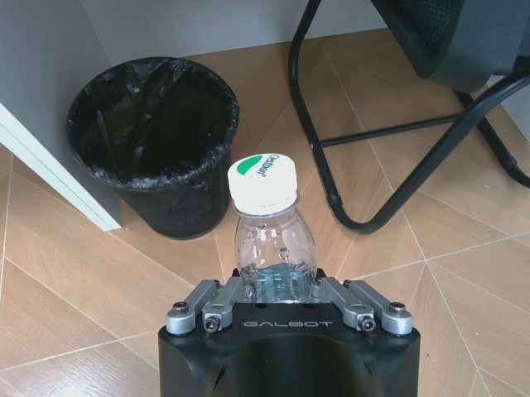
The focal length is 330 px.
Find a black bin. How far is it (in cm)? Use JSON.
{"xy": [152, 136], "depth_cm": 62.6}
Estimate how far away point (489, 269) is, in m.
0.673
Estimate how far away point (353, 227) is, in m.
0.644
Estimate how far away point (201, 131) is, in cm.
61.2
